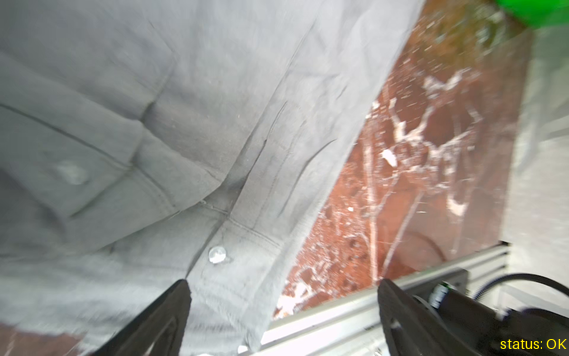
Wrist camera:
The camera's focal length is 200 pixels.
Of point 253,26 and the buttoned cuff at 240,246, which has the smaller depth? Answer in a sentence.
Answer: Point 253,26 is in front.
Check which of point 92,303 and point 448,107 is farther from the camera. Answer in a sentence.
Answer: That would be point 448,107.
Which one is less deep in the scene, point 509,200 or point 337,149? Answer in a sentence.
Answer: It looks like point 337,149 is nearer.
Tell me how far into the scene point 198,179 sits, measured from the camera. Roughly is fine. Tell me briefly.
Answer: Roughly 140mm.
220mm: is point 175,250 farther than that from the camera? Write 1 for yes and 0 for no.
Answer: 0
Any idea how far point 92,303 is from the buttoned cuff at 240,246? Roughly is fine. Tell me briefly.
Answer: Roughly 96mm in a straight line.
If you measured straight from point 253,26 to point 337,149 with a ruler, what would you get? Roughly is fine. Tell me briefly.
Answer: Straight line: 115mm.
